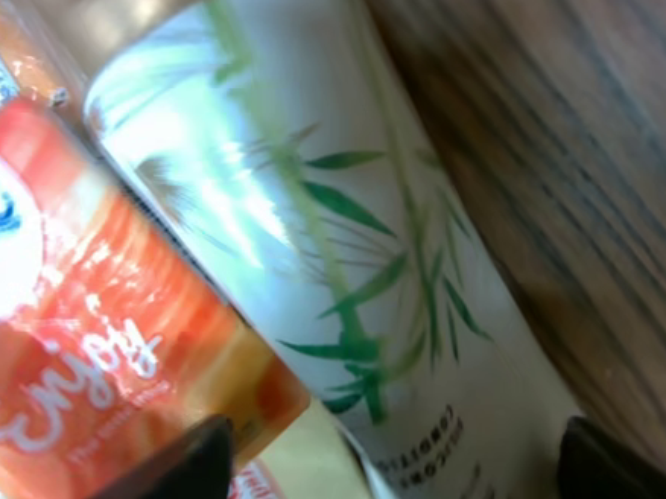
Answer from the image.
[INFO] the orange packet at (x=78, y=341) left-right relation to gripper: Left
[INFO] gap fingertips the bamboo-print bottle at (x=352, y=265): 1.7 in
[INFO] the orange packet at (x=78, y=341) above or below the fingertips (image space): Above
